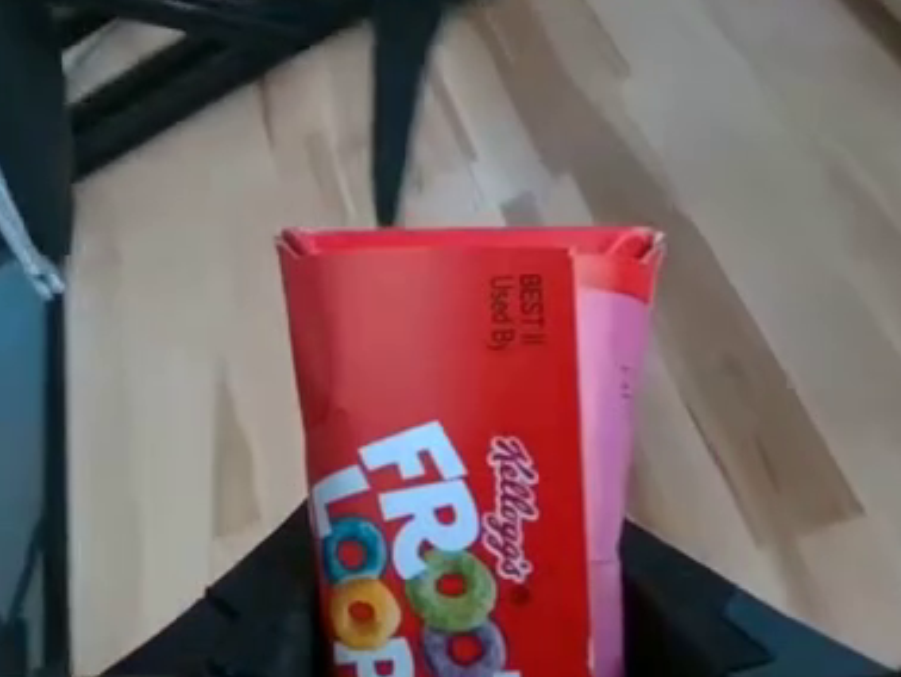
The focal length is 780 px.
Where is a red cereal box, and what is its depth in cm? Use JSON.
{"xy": [470, 330], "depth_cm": 7.2}
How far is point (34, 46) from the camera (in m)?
0.162
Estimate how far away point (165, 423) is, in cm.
49.0
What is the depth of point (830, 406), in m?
0.337
